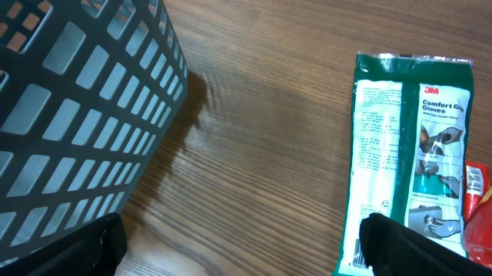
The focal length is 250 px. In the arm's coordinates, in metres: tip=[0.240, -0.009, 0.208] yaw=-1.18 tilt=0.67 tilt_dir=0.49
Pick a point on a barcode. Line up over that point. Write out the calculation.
Barcode: pixel (473, 172)
Where the gripper would land: (258, 202)
Offset right in the picture ≈ 0.253 m
Offset up in the picture ≈ 0.036 m
Picture right, in the arm's axes = (cos(yaw), sin(yaw)) = (cos(-1.18), sin(-1.18)) = (0.381, -0.925)
Picture up, in the arm's axes = (-sin(yaw), cos(yaw)) = (0.925, 0.381)
Move = offset right × picture right + offset up × picture up = 0.253 × (0.381, -0.925) + 0.036 × (0.925, 0.381) = (0.130, -0.220) m
Target = tip + move = (0.240, -0.009) + (0.130, -0.220) = (0.370, -0.229) m
Length of the move = √(0.130² + (-0.220)²) = 0.256 m
Lined up to begin with (within 0.02 m)? 0.256 ≥ 0.02, so no
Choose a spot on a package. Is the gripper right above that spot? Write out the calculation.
Package: pixel (412, 95)
Where the gripper would land: (258, 202)
Offset right in the picture ≈ 0.188 m
Offset up in the picture ≈ 0.129 m
Picture right, in the arm's axes = (cos(yaw), sin(yaw)) = (cos(-1.18), sin(-1.18)) = (0.381, -0.925)
Picture up, in the arm's axes = (-sin(yaw), cos(yaw)) = (0.925, 0.381)
Move = offset right × picture right + offset up × picture up = 0.188 × (0.381, -0.925) + 0.129 × (0.925, 0.381) = (0.191, -0.125) m
Target = tip + move = (0.240, -0.009) + (0.191, -0.125) = (0.431, -0.134) m
Length of the move = √(0.191² + (-0.125)²) = 0.228 m
Lined up (within 0.02 m)? 0.228 ≥ 0.02, so no
